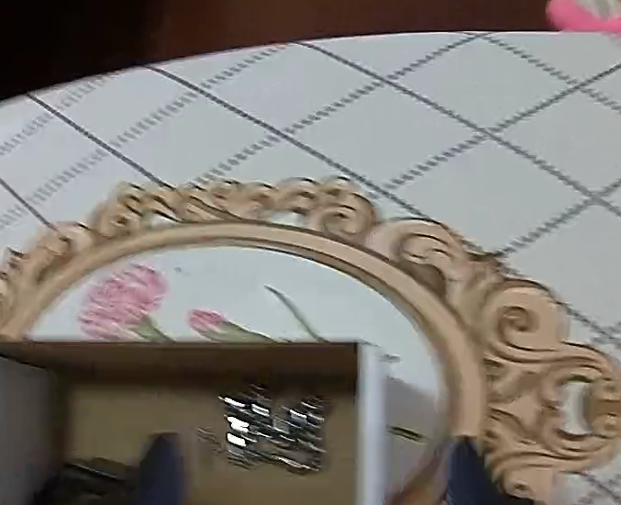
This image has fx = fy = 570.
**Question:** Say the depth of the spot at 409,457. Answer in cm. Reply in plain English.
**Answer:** The spot at 409,457 is at a depth of 22.4 cm.

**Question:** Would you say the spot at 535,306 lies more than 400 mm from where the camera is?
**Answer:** nope

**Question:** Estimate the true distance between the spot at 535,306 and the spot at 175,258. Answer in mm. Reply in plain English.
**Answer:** The actual distance between the spot at 535,306 and the spot at 175,258 is close to 174 mm.

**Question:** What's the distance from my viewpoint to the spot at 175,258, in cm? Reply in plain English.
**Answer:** The spot at 175,258 is at a depth of 28.0 cm.

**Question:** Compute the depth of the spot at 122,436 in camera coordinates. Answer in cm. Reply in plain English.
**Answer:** The spot at 122,436 is at a depth of 24.9 cm.

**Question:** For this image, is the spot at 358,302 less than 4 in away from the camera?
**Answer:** nope

